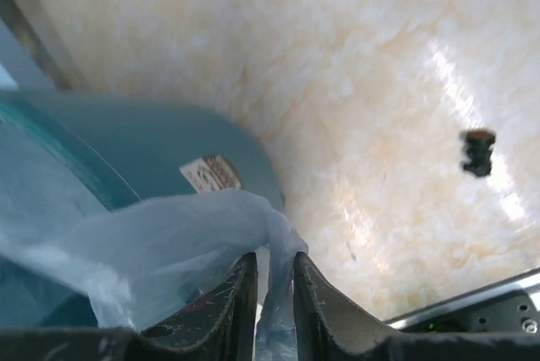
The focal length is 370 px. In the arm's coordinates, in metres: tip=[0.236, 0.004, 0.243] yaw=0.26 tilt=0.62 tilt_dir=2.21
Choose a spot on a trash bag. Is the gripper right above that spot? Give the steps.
Trash bag: pixel (195, 242)
Spot straight below the gripper: (338, 160)
Error right in the picture ≈ -0.033 m
Error up in the picture ≈ 0.004 m
Picture right, in the arm's axes = (cos(yaw), sin(yaw)) = (cos(0.26), sin(0.26)) = (0.966, 0.257)
Picture up, in the arm's axes = (-sin(yaw), cos(yaw)) = (-0.257, 0.966)
Move = error right × picture right + error up × picture up = -0.033 × (0.966, 0.257) + 0.004 × (-0.257, 0.966) = (-0.033, -0.005) m
New position = tip + move = (0.236, 0.004) + (-0.033, -0.005) = (0.203, -0.001) m
Length of the move = √((-0.033)² + (-0.005)²) = 0.033 m
Lined up (within 0.02 m)? 0.033 ≥ 0.02, so no
